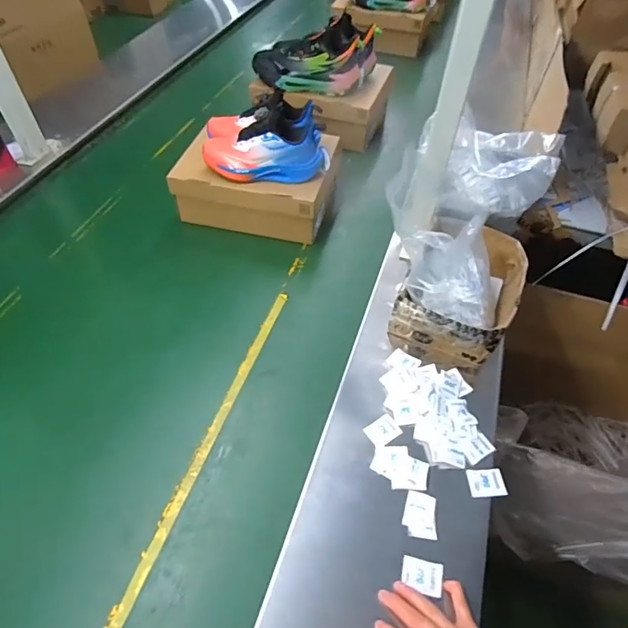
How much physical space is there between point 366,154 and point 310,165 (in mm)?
387

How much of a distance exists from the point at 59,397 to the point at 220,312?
35.0 centimetres

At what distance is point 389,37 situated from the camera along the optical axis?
56.33 inches

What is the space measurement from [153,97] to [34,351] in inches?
33.75

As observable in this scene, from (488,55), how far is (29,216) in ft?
8.167

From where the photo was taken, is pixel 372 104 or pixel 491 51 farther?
pixel 491 51

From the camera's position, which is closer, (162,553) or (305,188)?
(162,553)

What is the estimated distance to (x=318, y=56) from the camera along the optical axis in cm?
103.1

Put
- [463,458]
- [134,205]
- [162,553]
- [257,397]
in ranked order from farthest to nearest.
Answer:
1. [134,205]
2. [257,397]
3. [463,458]
4. [162,553]

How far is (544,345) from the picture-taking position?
140.0 cm

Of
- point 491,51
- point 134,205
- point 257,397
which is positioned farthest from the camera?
point 491,51

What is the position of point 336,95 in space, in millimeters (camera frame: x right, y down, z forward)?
(54, -539, 1093)

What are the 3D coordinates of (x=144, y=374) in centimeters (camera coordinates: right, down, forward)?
(-34.4, 12.2, 89.9)

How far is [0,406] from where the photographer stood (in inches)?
28.10

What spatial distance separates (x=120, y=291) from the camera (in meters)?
0.921

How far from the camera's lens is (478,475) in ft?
1.976

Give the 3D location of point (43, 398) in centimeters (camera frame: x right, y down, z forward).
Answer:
(-46.5, 14.6, 76.5)

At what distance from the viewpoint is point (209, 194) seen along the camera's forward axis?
0.876 m

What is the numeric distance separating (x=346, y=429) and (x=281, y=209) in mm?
440

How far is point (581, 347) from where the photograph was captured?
1.327m

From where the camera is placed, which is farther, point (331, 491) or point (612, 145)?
point (612, 145)

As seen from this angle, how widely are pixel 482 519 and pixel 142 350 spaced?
2.263ft

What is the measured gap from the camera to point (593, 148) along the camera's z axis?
1.097 meters
